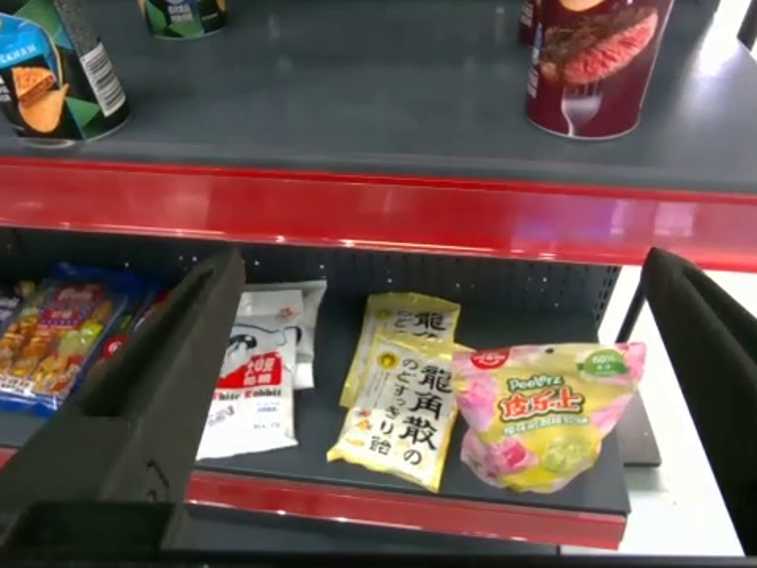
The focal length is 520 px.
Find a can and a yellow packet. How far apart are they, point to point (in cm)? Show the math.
Can: pixel (596, 33), depth ~ 25.5 cm
Yellow packet: pixel (404, 412), depth ~ 62.9 cm
Gap in the image plane ~ 29.4 cm
Depth gap = 62.9 - 25.5 = 37.4 cm
Straight-line distance = sqrt(gap in the image plane**2 + depth gap**2) = sqrt(29.4**2 + 37.4**2) = 47.6 cm
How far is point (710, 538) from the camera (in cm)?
107.8
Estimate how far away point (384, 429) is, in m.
0.612
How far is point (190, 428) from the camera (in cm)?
9.3
